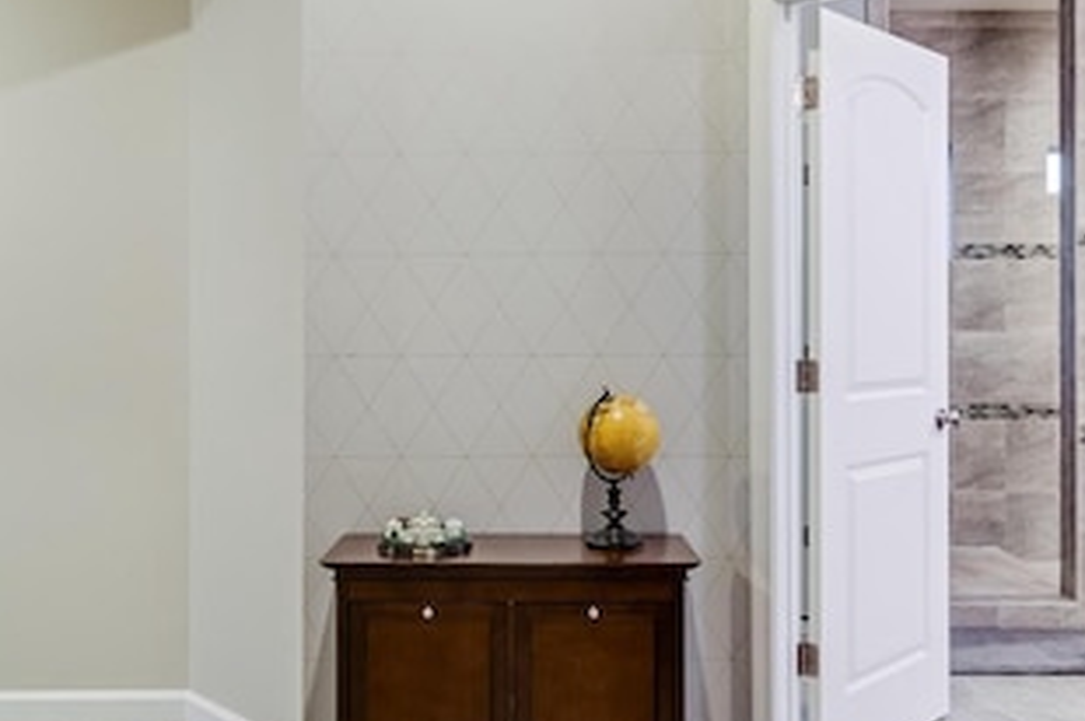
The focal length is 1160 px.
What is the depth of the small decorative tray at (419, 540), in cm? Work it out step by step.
Opposite edges: (378, 541), (473, 540)
True size ≈ 24.0 cm
Size in pixels = √((473 − 378)² + (541 − 540)²) = 95 px
Distance = focal length × true size / size in pixels = 1160 × 24.0 / 95 = 293.1 cm
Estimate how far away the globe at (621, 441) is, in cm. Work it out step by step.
Opposite edges: (621, 392), (621, 480)
True size ≈ 22.4 cm
Size in pixels = 480 − 392 = 88 px
Distance = focal length × true size / size in pixels = 1160 × 22.4 / 88 = 295.3 cm
